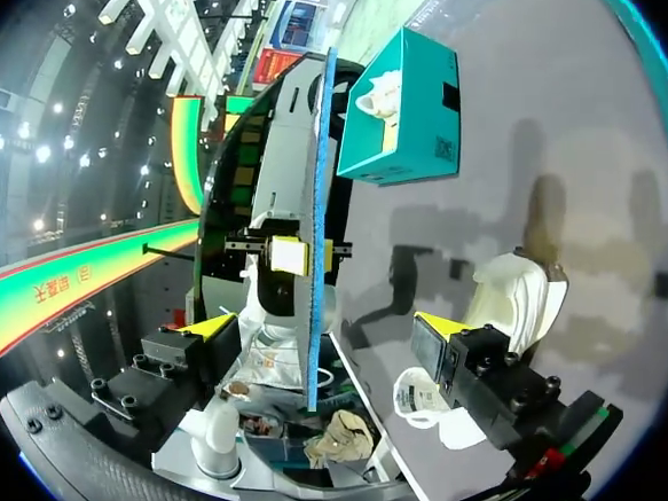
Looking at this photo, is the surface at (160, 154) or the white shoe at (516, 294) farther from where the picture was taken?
Probably the surface at (160, 154).

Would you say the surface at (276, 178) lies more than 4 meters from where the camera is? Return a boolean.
false

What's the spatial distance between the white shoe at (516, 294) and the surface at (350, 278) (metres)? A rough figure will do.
I get 0.7 meters.

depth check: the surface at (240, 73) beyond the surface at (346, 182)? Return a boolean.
true

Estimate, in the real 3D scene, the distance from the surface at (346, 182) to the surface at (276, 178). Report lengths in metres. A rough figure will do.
Best guess: 0.8 meters.

